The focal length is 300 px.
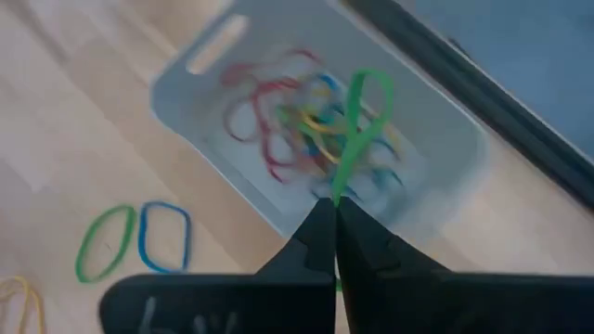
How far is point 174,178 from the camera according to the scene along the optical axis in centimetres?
27.0

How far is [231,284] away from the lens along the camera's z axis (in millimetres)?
34

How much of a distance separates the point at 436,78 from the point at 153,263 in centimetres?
29.7

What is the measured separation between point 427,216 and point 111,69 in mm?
320

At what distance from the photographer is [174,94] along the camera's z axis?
0.715 ft

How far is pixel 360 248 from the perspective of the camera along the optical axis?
69 millimetres

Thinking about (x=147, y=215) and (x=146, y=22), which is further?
(x=146, y=22)

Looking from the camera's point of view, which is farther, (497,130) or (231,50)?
(497,130)

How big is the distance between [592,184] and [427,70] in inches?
6.28

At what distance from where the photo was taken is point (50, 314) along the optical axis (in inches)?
10.15

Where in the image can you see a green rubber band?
(357, 130)

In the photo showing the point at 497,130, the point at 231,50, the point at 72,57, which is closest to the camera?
the point at 231,50

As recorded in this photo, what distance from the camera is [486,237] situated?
9.87 inches

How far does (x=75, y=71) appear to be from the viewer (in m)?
0.289

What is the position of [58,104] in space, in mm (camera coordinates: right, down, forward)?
(-226, -58, 285)

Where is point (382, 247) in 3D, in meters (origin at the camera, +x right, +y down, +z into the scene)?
(0.020, 0.019, 0.068)

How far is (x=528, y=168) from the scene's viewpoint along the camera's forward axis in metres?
0.255

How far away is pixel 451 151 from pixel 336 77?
11.6 centimetres
